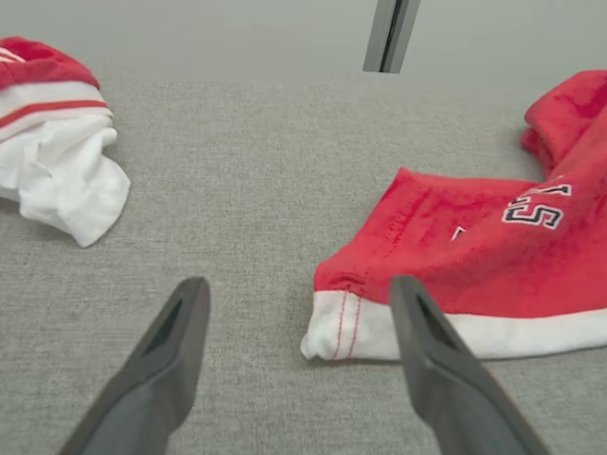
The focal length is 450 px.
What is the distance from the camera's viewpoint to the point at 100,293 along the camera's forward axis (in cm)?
17.2

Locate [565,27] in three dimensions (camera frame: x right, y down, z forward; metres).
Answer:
(0.435, -0.333, 0.755)

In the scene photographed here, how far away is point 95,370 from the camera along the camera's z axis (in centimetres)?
14.9

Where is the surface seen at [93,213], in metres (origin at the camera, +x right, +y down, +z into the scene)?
(-0.087, -0.005, 0.189)

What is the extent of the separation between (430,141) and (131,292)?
8.35 inches

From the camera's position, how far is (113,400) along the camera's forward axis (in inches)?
2.83

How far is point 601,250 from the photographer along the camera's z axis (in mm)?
217

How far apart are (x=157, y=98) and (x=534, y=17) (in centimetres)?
68.9

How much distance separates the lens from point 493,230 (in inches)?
6.87

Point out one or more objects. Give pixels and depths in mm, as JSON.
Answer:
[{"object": "white hem", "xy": [550, 335], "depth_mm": 181}]

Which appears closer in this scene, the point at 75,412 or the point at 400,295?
the point at 400,295

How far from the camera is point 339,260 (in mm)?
172

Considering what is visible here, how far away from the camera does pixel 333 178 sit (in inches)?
9.85

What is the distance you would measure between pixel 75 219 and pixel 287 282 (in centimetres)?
8.9

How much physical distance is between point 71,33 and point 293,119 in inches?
21.76

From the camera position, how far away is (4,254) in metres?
0.181

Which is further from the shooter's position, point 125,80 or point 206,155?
point 125,80

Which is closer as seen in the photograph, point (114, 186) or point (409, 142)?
point (114, 186)
